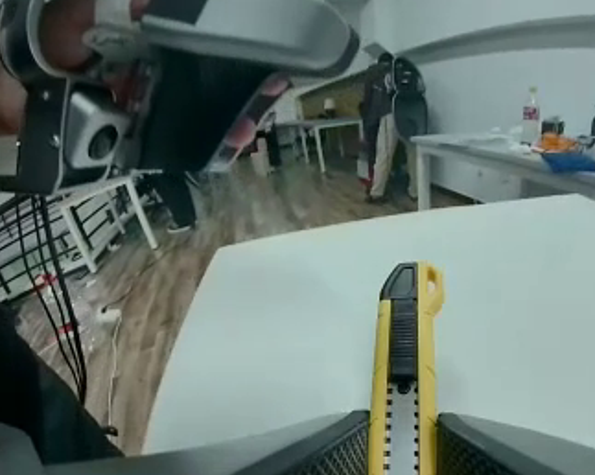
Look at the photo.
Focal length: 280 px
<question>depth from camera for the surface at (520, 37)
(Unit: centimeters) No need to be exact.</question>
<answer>~126 cm</answer>
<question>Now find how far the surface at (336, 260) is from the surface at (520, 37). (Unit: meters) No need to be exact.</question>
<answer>~2.11 m</answer>
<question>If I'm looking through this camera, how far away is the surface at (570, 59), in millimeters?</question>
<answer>~961 mm</answer>
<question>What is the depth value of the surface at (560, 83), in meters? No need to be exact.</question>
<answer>~1.07 m</answer>
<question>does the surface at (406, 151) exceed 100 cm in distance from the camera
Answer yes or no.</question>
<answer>yes</answer>
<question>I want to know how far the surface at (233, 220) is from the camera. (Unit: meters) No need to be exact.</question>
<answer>~3.18 m</answer>
